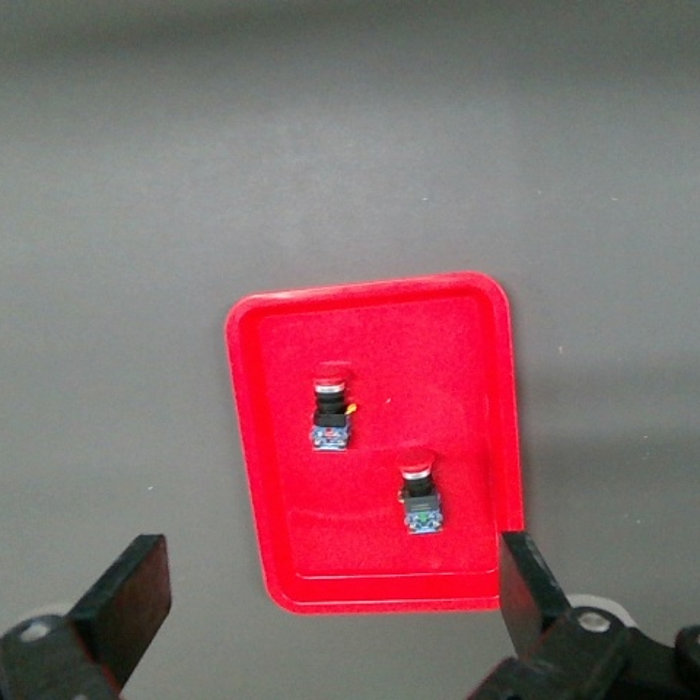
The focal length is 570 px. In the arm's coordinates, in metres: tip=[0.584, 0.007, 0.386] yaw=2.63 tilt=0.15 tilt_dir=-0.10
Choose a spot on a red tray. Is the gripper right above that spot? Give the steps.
Red tray: at (420, 343)
Spot straight below the gripper: (415, 361)
Gap right in the picture ≈ 0.005 m
Gap up in the picture ≈ 0.018 m
Picture right, in the arm's axes = (cos(yaw), sin(yaw)) = (cos(2.63), sin(2.63)) = (-0.872, 0.490)
Picture up, in the arm's axes = (-sin(yaw), cos(yaw)) = (-0.490, -0.872)
Move = gap right × picture right + gap up × picture up = 0.005 × (-0.872, 0.490) + 0.018 × (-0.490, -0.872) = (-0.013, -0.013) m
New position = tip + move = (0.584, 0.007) + (-0.013, -0.013) = (0.571, -0.006) m
Length of the move = √((-0.013)² + (-0.013)²) = 0.018 m
Lined up (within 0.02 m)? 0.018 < 0.02, so yes
